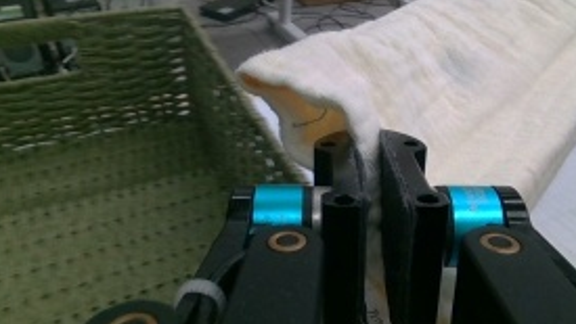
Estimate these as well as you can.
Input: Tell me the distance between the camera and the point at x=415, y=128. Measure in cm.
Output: About 15.5 centimeters.
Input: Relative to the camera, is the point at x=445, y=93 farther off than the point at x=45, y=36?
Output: No.
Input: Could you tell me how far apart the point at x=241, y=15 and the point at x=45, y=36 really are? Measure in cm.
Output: About 206.9 centimeters.
